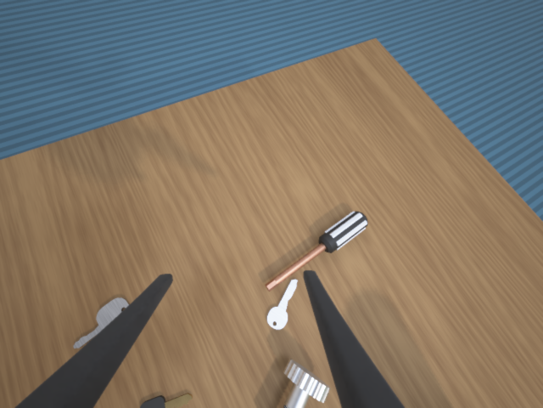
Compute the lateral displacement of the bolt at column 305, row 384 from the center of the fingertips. right 4.5 cm
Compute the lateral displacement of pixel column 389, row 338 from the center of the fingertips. right 13.7 cm
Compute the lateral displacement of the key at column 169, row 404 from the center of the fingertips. left 6.5 cm
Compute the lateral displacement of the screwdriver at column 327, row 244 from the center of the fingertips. right 7.8 cm
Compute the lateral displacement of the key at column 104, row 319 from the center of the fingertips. left 12.8 cm
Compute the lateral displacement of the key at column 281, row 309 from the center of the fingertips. right 3.0 cm
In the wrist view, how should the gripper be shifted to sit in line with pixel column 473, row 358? right 22.3 cm and down 13.9 cm
